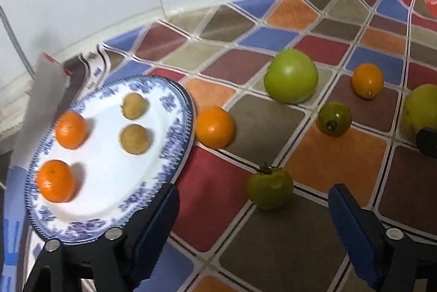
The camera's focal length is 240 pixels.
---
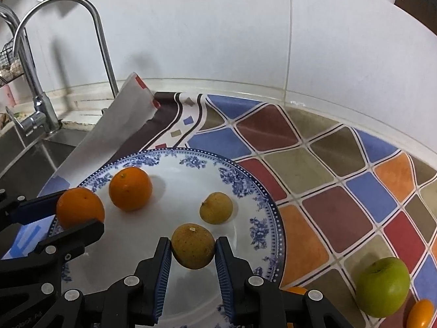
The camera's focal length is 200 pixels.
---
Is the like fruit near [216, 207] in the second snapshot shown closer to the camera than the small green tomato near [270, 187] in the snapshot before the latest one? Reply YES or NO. NO
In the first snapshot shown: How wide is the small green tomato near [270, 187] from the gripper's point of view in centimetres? 2.8
